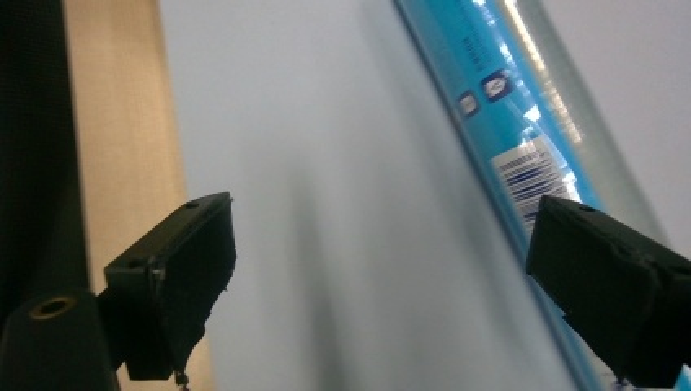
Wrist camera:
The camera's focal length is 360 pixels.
Prompt: Where in the image can you see the roll? Answer missing if you can't see it.
Response: (523,137)

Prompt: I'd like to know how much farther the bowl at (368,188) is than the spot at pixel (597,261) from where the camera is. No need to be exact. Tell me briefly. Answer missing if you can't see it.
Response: missing

Prompt: The spot at pixel (434,250) from the spot at pixel (633,69), distance? No need to be exact. Answer in a sentence.
Response: The actual distance between the spot at pixel (434,250) and the spot at pixel (633,69) is close to 20 centimeters.

Prompt: How far back from the lens is the spot at pixel (175,150)? No need to be exact. Answer in a sentence.
Response: The photo places the spot at pixel (175,150) at a depth of 20 centimeters.

